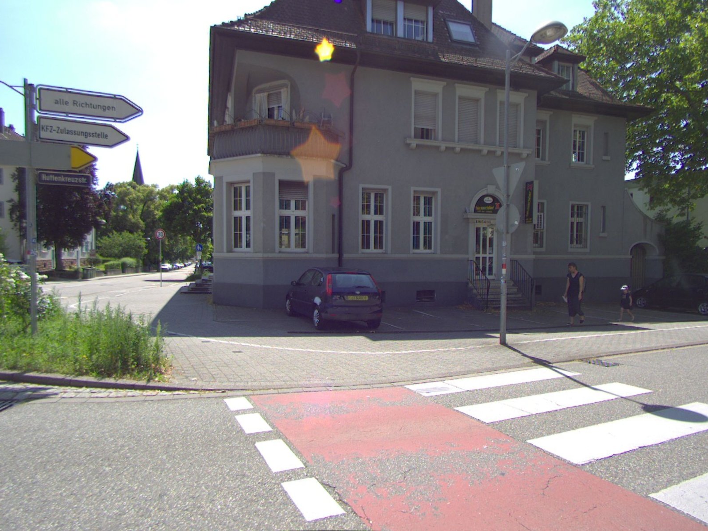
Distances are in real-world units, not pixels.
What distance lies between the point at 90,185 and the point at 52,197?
4996 mm

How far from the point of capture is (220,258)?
14161 millimetres

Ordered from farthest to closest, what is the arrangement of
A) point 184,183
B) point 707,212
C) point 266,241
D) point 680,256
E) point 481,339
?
point 184,183
point 707,212
point 680,256
point 266,241
point 481,339

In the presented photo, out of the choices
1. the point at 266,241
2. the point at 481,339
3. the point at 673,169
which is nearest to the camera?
the point at 481,339

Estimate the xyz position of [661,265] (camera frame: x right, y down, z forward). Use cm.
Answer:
(1520, 0, 2232)

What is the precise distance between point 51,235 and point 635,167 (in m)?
47.8

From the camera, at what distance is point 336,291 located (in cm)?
1009

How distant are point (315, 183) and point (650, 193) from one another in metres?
20.9

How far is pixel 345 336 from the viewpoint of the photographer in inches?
362

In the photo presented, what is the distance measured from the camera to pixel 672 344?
9.31m

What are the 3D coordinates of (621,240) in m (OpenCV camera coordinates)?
(12.78, -1.13, 21.51)

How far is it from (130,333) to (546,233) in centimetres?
1857

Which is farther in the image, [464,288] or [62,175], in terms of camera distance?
[464,288]

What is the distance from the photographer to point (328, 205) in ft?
47.8

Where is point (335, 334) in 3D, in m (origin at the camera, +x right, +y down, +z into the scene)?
(-0.41, 1.43, 9.33)

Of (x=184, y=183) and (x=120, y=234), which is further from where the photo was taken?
(x=120, y=234)

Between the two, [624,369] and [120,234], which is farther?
[120,234]

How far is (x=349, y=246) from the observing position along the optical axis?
15.2 meters

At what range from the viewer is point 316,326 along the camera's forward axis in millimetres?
10218

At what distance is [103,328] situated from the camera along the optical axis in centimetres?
584

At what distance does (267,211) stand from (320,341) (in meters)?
6.31

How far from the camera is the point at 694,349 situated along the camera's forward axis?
877 centimetres

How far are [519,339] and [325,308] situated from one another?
13.9ft
